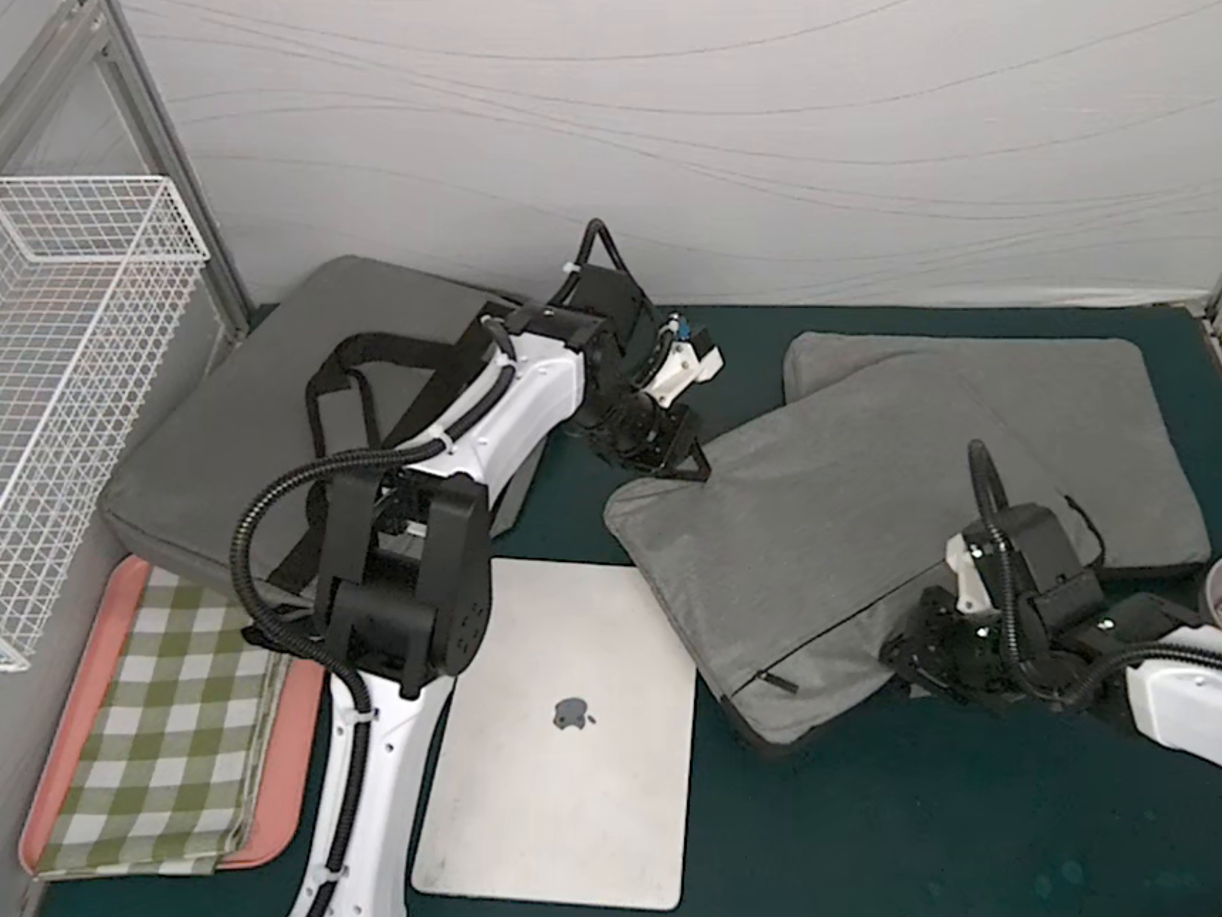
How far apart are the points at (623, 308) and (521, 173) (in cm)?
30.1
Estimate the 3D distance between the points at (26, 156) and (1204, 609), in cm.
107.0
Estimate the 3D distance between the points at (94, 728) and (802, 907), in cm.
62.5
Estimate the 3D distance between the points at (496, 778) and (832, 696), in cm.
28.9
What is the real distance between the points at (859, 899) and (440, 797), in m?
0.351
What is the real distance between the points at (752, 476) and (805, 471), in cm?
5.4
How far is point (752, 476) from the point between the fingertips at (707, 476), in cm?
4.4
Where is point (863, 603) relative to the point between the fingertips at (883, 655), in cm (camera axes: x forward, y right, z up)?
1.1, -1.5, 4.1
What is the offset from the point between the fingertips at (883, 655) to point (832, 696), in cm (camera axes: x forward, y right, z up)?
-3.1, -4.8, -2.6
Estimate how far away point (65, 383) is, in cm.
64.4
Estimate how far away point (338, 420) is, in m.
1.058
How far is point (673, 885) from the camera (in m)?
0.822
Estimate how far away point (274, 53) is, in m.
0.999
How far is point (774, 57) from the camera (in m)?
1.002
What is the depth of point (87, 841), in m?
0.830
